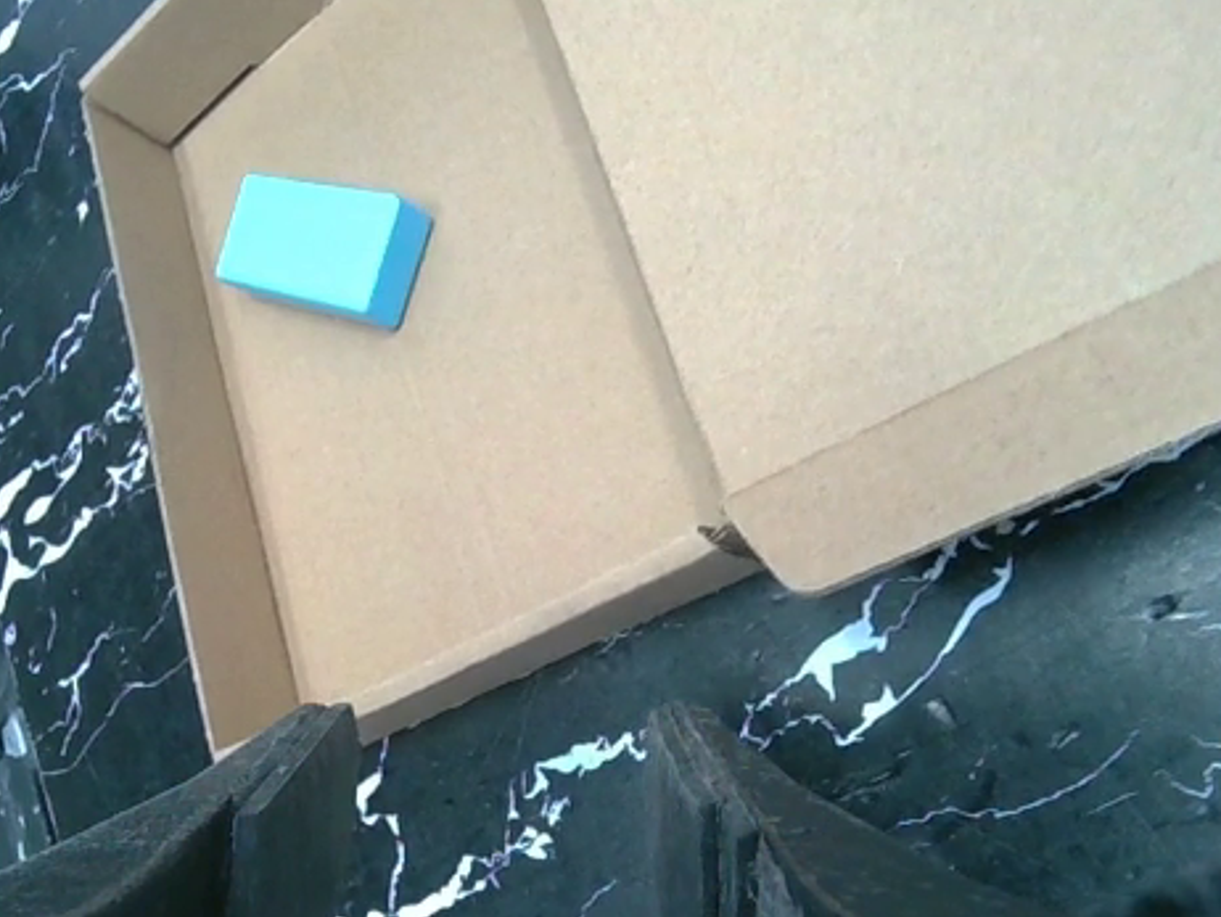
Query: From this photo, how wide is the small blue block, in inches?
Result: 1.2
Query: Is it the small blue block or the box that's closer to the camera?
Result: box
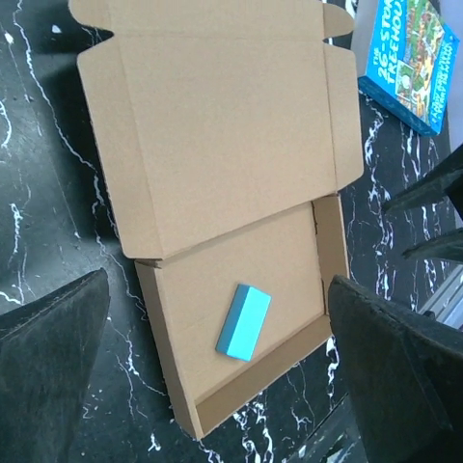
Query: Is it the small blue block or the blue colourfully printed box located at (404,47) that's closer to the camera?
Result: small blue block
